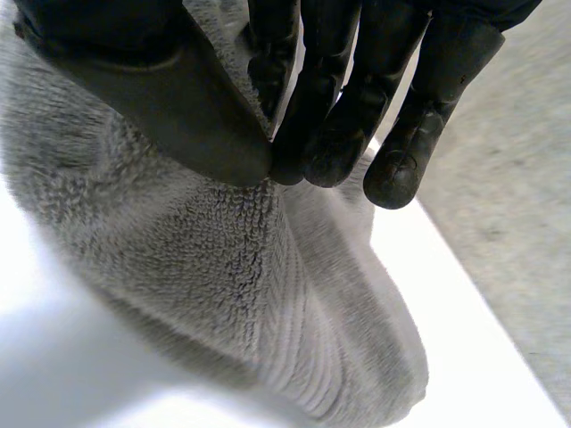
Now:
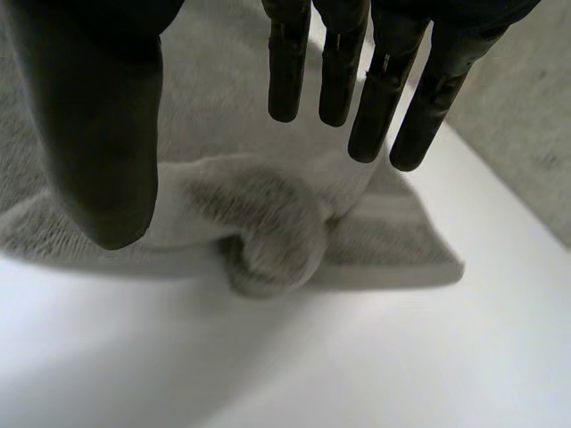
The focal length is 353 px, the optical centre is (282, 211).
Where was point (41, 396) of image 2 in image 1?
out of view
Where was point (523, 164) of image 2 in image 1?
[468, 232]
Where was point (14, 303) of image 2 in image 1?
out of view
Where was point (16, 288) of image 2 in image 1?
out of view
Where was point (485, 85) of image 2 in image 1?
[444, 150]
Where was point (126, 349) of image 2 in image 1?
out of view
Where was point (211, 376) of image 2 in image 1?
out of view
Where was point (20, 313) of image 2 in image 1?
out of view
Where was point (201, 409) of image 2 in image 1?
out of view
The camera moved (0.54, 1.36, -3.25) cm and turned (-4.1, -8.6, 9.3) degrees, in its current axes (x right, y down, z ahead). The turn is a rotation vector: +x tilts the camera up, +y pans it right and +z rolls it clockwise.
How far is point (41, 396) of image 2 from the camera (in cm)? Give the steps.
In image 1: out of view, so can't triangulate
Estimated depth ≈ 14.0 cm
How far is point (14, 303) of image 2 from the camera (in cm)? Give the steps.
In image 1: out of view, so can't triangulate
Estimated depth ≈ 15.4 cm
